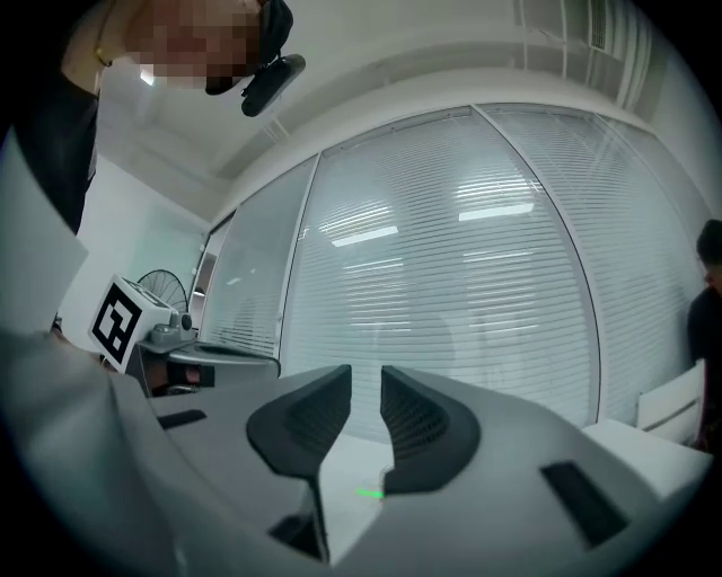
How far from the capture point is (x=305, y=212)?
85.3 cm

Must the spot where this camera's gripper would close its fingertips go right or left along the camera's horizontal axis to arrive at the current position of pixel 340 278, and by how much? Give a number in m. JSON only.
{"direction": "left", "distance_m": 0.080}

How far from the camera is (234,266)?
1057 millimetres

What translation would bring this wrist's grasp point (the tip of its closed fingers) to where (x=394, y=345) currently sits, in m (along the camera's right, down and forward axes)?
(0.099, 0.124, 0.380)

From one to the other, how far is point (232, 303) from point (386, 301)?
976 mm

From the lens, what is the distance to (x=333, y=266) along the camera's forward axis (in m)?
0.666

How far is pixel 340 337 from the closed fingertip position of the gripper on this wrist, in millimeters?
477

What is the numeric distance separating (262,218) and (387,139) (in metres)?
0.984

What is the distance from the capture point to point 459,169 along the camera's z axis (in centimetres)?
56.2

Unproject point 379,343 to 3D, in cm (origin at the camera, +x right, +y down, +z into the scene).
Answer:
(5.0, 17.6, 50.5)

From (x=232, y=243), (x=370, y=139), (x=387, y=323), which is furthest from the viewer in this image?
(x=232, y=243)

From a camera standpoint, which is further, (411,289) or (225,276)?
(225,276)

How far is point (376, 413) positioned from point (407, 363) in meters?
0.182

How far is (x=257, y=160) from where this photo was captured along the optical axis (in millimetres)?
1910

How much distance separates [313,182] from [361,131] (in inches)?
19.97

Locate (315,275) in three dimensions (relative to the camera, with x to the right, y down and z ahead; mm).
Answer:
(-199, -43, 691)

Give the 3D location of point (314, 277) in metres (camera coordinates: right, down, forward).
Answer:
(-0.203, -0.034, 0.690)

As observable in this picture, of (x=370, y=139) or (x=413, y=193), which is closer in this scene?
(x=413, y=193)

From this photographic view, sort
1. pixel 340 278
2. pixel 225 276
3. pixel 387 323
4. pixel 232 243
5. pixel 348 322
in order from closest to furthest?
1. pixel 387 323
2. pixel 348 322
3. pixel 340 278
4. pixel 225 276
5. pixel 232 243

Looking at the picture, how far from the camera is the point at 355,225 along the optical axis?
68.4cm

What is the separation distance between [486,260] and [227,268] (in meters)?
1.567

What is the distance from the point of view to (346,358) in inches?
20.83

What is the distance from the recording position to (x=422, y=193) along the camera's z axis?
602mm

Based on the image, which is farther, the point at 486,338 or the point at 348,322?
the point at 348,322

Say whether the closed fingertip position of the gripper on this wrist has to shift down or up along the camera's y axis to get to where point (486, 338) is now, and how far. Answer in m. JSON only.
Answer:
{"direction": "down", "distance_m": 0.089}

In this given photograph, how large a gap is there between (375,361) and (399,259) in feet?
1.103

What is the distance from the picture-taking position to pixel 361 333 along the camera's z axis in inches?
21.19
